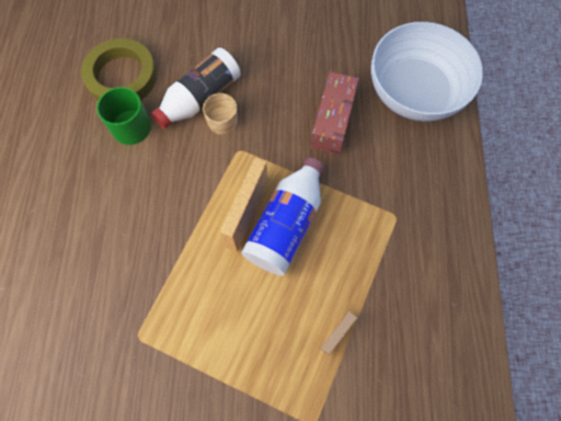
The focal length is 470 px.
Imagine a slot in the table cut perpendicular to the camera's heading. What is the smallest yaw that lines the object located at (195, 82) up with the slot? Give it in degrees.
around 46°
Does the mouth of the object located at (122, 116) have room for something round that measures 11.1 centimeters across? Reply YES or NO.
NO
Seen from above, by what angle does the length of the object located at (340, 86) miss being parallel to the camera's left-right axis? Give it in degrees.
around 75°
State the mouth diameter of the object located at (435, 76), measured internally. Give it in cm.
around 15.7 centimeters
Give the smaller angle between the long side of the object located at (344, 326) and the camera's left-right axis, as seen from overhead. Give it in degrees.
around 50°
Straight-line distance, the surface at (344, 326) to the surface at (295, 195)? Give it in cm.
around 18.0 centimeters
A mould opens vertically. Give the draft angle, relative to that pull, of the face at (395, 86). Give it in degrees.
around 90°
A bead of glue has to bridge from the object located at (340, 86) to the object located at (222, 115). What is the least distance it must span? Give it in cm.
around 11.8 centimeters
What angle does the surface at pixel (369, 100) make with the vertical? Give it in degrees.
around 90°
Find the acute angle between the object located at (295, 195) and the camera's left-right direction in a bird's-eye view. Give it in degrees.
around 63°
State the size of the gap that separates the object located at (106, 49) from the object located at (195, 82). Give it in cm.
around 4.1 centimeters
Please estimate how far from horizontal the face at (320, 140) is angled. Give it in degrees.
around 89°
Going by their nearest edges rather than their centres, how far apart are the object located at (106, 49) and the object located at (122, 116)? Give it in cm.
around 0.9 centimeters
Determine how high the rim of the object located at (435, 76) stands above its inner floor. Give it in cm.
around 5.2 centimeters
